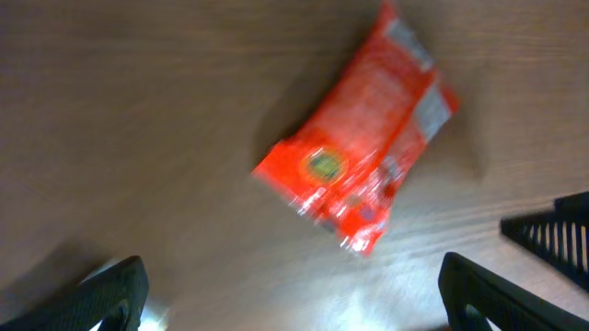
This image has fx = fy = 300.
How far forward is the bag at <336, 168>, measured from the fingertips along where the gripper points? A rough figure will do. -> 12 centimeters
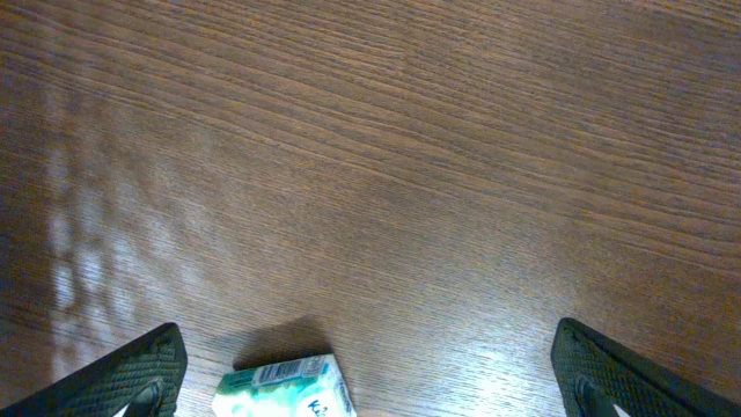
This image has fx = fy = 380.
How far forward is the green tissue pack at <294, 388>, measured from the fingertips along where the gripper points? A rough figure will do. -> 7 centimeters
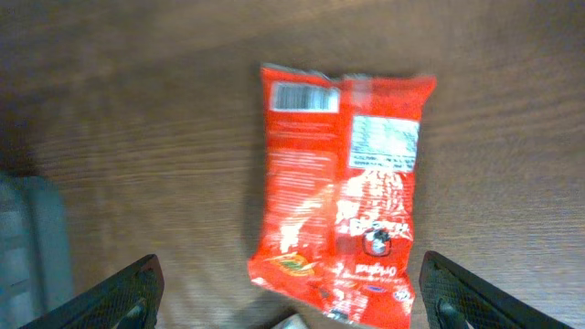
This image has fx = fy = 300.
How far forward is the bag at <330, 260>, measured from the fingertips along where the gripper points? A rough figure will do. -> 7 centimeters
